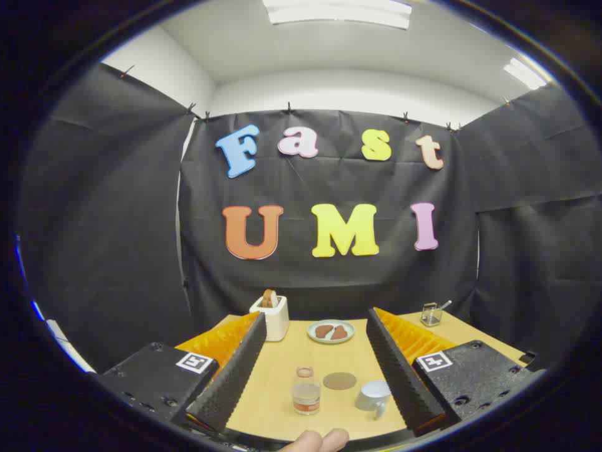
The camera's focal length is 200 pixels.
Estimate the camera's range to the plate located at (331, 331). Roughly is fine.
Roughly 30in from the viewpoint.
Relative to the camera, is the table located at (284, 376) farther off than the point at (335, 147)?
No
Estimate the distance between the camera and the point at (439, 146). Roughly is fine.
41in.
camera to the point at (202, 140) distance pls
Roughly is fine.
Roughly 41in.
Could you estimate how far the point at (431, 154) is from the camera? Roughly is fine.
41in, roughly.
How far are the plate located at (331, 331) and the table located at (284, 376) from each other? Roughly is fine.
Roughly 15in in a straight line.
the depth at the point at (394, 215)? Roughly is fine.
I'd say 40in.
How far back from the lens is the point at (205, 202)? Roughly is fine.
Somewhere near 40in.
